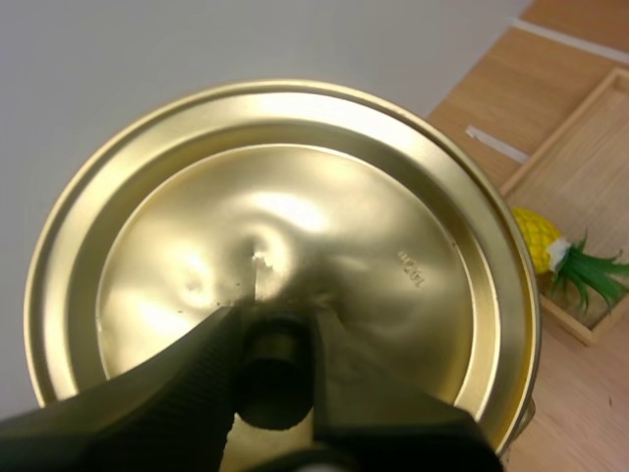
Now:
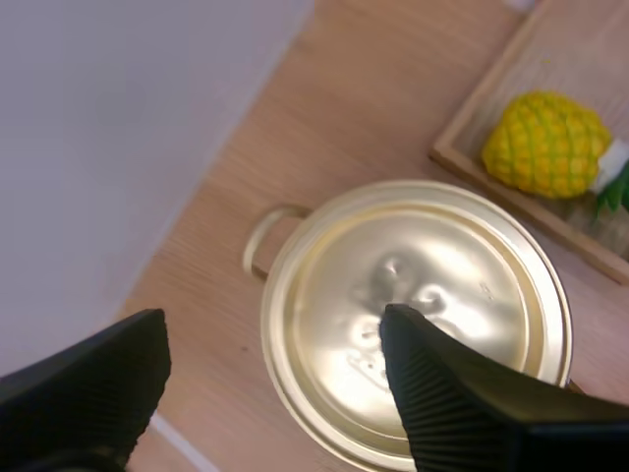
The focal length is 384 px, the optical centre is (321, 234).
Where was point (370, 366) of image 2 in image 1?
hidden
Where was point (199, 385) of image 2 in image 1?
hidden
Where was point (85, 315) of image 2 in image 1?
hidden
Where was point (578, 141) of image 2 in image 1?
[534, 236]
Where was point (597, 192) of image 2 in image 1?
[554, 271]
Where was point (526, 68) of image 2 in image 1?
[521, 196]
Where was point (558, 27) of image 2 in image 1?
[542, 174]
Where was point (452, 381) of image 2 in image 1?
on the gripper
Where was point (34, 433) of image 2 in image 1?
on the gripper
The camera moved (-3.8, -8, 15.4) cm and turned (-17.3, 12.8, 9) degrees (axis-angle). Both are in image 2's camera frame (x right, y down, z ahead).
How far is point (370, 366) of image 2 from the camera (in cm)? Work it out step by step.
In image 1: hidden, so can't triangulate
Depth: about 22.6 cm
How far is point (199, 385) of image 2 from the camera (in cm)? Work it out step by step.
In image 1: hidden, so can't triangulate
Depth: about 32.6 cm
